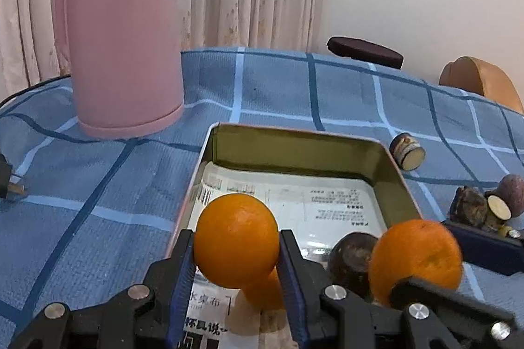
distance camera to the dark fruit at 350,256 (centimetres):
15.4
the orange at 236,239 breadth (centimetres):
3.3
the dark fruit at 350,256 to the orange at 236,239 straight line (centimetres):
9.1
